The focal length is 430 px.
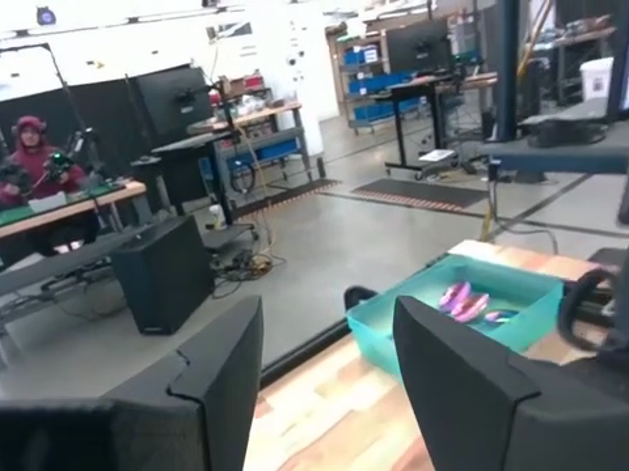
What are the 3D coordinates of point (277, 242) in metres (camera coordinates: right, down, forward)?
(-0.323, 0.062, 3.616)

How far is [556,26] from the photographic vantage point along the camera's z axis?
4.806 m

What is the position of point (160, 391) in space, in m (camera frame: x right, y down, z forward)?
(-0.022, 0.022, 0.059)

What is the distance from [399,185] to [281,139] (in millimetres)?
1465

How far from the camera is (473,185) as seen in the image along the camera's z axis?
3.960m

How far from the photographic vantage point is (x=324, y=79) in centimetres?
590.3

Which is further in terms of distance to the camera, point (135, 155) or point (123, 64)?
point (123, 64)

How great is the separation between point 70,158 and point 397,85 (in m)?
3.248

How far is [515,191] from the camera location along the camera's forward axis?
3576 mm

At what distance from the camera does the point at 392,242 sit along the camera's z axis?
10.360 feet

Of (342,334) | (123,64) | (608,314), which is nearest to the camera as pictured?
(608,314)

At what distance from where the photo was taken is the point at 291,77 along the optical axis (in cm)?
567.8

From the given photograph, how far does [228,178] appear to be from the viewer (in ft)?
13.109

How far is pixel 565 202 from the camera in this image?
318.2 cm

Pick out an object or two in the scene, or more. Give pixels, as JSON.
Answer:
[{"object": "green tray", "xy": [385, 321]}]

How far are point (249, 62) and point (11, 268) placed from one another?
409.8 cm

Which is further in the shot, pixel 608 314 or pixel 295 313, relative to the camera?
pixel 295 313

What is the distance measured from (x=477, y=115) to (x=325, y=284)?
131.35 inches
